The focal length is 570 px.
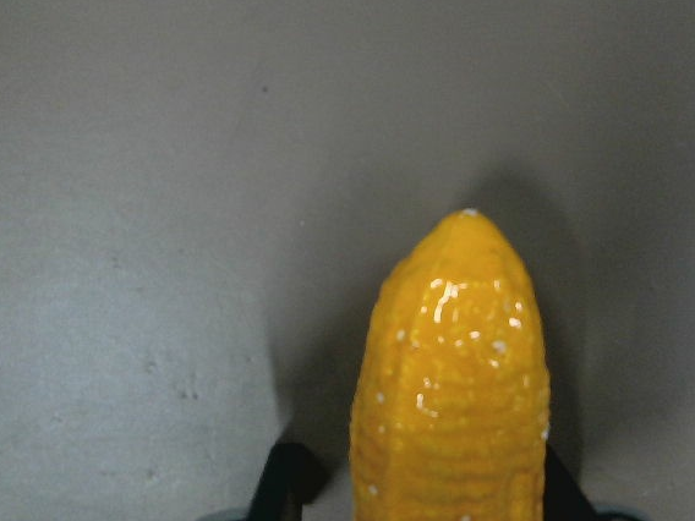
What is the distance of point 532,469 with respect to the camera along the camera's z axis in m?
0.11

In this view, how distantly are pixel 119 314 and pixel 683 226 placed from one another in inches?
5.22

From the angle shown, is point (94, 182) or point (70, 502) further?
point (70, 502)

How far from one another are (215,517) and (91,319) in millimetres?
61

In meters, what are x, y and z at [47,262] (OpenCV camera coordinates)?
(-0.069, 0.000, 0.133)

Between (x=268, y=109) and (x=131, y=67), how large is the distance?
0.098 feet

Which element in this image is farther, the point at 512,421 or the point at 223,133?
the point at 223,133

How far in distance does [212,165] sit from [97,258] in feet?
0.12

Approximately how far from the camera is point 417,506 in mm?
104

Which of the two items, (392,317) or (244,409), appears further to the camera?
(244,409)

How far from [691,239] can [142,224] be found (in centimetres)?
12.6

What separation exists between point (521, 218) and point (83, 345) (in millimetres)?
108

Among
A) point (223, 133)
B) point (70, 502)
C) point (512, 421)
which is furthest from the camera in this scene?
point (70, 502)

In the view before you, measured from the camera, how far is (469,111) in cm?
12.1

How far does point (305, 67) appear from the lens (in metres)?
0.12

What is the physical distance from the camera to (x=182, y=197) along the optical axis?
0.421ft

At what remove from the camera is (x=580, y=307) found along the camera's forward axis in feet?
0.43

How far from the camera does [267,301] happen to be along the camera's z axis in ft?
0.44

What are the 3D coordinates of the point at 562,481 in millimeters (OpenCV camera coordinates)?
(49, 50, 127)

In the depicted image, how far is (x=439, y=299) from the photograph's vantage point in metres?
0.10

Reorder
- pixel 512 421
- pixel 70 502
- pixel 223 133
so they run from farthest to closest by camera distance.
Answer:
pixel 70 502 > pixel 223 133 > pixel 512 421

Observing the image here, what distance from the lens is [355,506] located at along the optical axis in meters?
0.12

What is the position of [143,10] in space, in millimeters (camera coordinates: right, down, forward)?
(-42, -52, 119)
